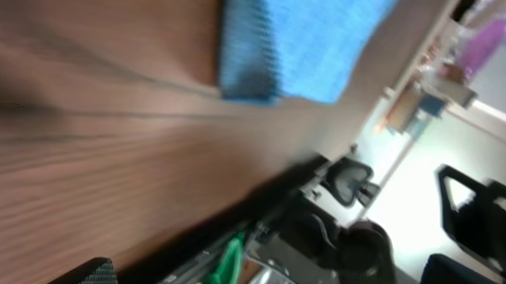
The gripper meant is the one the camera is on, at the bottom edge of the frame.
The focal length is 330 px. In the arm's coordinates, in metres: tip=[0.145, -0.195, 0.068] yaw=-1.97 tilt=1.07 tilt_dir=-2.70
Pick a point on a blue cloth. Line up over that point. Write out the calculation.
Blue cloth: at (304, 15)
Spot straight below the gripper: (78, 128)
Gap right in the picture ≈ 0.149 m
Gap up in the picture ≈ -0.046 m, ignoring height (the point only appears above the landing spot because of the viewpoint)
Picture right, in the arm's axes = (cos(yaw), sin(yaw)) = (cos(-1.97), sin(-1.97)) = (-0.389, -0.921)
Picture up, in the arm's axes = (-sin(yaw), cos(yaw)) = (0.921, -0.389)
Move = gap right · picture right + gap up · picture up = 0.149 · (-0.389, -0.921) + (-0.046) · (0.921, -0.389) = (-0.100, -0.119) m
Target = tip + move = (0.145, -0.195) + (-0.100, -0.119) = (0.045, -0.314) m
Distance to move = √((-0.100)² + (-0.119)²) = 0.155 m
Already lined up (within 0.02 m)? 0.155 ≥ 0.02, so no
